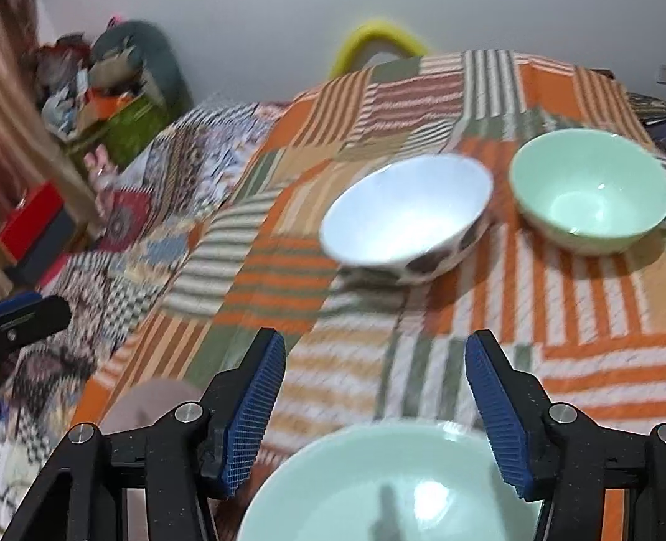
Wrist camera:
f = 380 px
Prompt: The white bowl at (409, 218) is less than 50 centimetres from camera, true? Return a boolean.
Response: true

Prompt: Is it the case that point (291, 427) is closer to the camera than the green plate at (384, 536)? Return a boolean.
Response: false

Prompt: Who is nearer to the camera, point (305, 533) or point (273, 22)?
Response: point (305, 533)

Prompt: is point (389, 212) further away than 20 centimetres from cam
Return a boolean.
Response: true

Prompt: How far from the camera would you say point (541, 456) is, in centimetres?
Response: approx. 6.7 centimetres

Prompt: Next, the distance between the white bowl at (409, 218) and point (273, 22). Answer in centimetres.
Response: approx. 141.6 centimetres

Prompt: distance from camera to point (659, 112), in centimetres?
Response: approx. 91.9 centimetres

